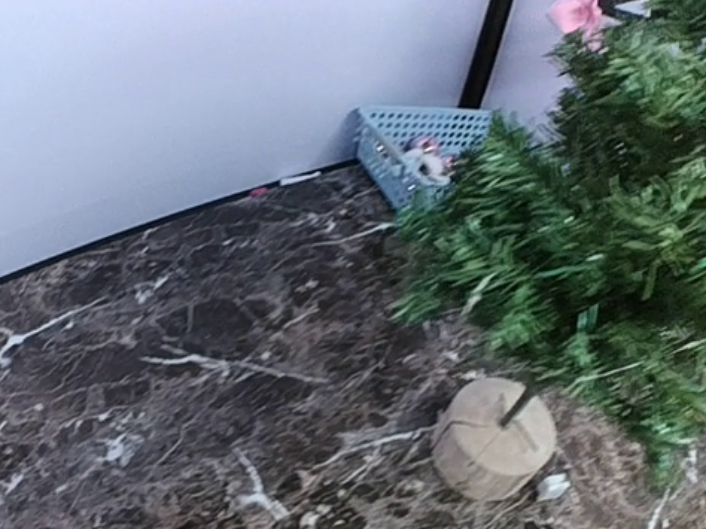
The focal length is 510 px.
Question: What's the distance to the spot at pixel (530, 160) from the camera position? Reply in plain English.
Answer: The depth of the spot at pixel (530, 160) is 238 mm.

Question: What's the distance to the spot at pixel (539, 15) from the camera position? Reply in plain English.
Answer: The depth of the spot at pixel (539, 15) is 749 mm.

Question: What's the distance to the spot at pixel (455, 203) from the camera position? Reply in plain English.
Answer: The depth of the spot at pixel (455, 203) is 269 mm.

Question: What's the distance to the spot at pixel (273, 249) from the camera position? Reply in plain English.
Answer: The depth of the spot at pixel (273, 249) is 568 mm.

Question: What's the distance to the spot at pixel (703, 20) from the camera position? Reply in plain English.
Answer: The depth of the spot at pixel (703, 20) is 164 mm.

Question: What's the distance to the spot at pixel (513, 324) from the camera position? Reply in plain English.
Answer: The depth of the spot at pixel (513, 324) is 212 mm.

